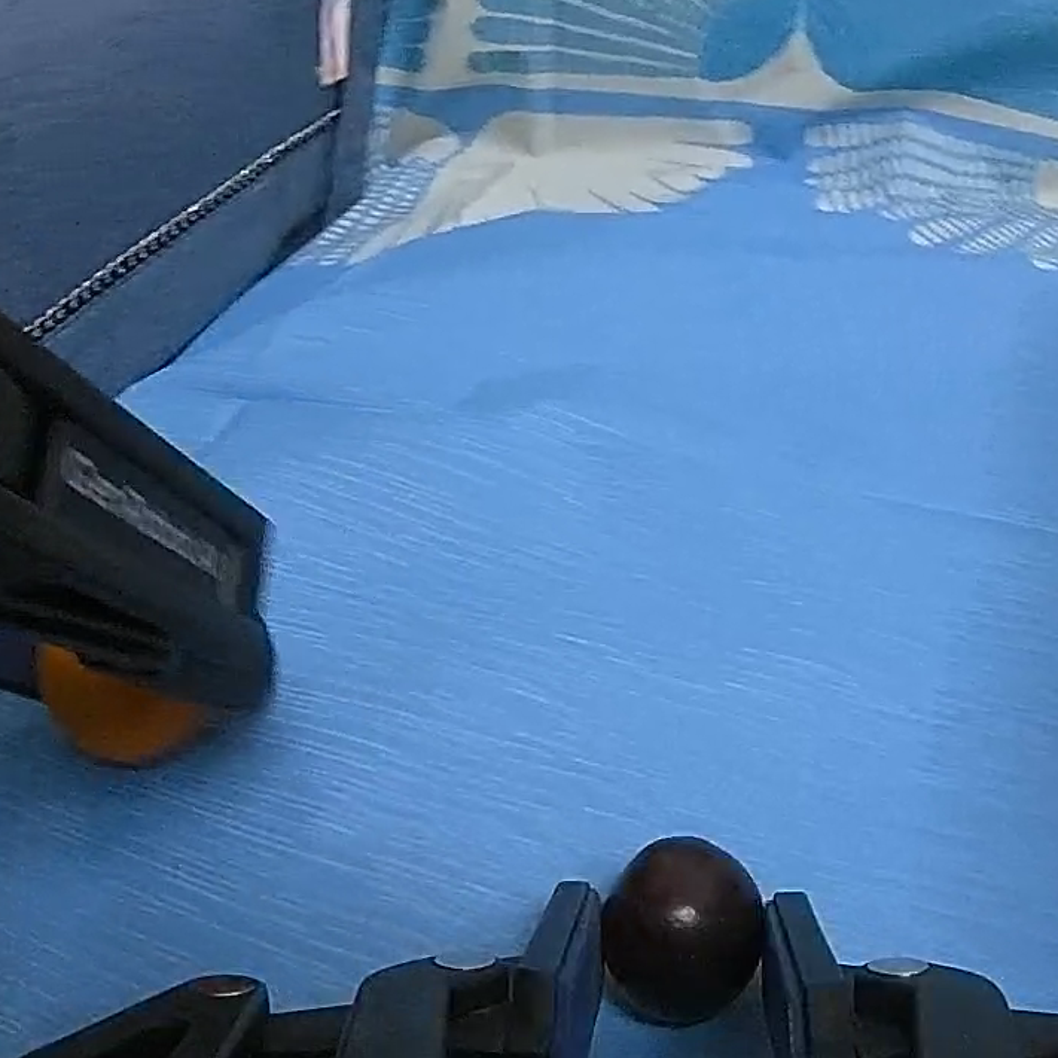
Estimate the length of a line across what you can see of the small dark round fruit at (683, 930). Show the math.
Physical span ≈ 2.4 cm
Edge pixels: (683, 837), (683, 1027)
Span in the image = 1027 - 837 = 190 px
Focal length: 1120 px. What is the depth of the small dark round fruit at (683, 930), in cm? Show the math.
Distance from the camera = focal length × physical span / span in the image = 1120 × 2.4 / 190 = 14.1 cm
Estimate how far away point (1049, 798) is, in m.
0.21
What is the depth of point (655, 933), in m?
0.13
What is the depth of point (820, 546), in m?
0.26
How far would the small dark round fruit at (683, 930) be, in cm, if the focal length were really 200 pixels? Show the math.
Distance from the camera = focal length × physical span / span in the image = 200 × 2.4 / 190 = 2.5 cm
